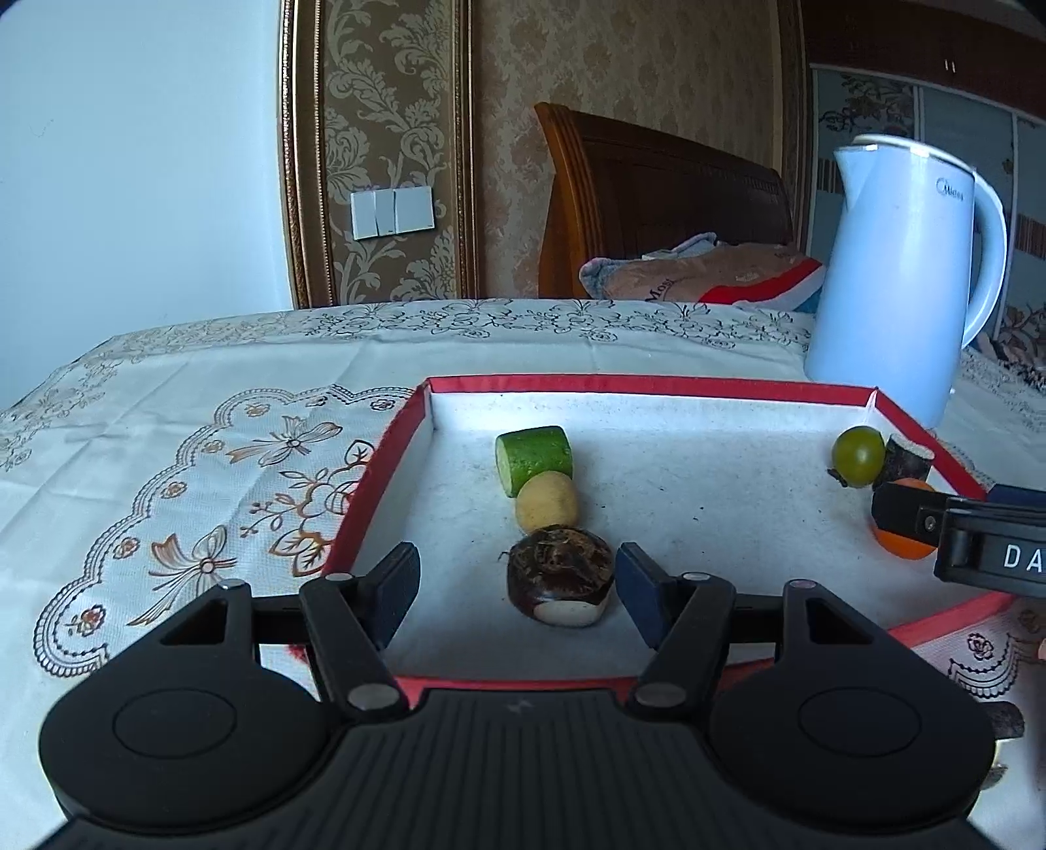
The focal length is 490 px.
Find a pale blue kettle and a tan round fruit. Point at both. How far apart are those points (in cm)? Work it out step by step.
Pale blue kettle: pixel (899, 314), depth ≈ 28.6 cm
Tan round fruit: pixel (546, 500), depth ≈ 20.1 cm
Gap in the image plane ≈ 31.0 cm
Depth gap = 28.6 - 20.1 = 8.5 cm
Straight-line distance = sqrt(gap in the image plane^2 + depth gap^2) = sqrt(31.0^2 + 8.5^2) = 32.1 cm
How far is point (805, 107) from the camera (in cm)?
218.5
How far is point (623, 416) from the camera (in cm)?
29.0
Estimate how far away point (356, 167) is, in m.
0.75
